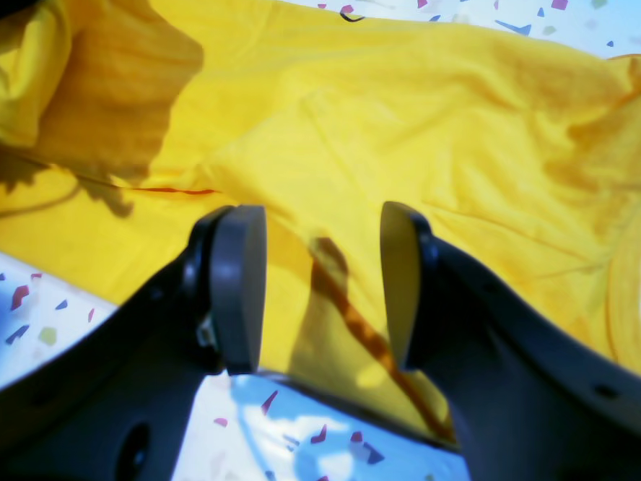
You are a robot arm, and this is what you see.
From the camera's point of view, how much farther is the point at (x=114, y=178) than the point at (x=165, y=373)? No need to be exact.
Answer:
7 in.
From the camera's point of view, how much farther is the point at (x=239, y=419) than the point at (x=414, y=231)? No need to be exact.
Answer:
5 in.
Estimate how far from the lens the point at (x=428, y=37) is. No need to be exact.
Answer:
10 in.
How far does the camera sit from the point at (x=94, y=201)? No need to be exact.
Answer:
10 in.
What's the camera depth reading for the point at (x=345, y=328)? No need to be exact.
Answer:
9 in.
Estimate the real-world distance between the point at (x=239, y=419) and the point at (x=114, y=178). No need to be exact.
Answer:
6 in.
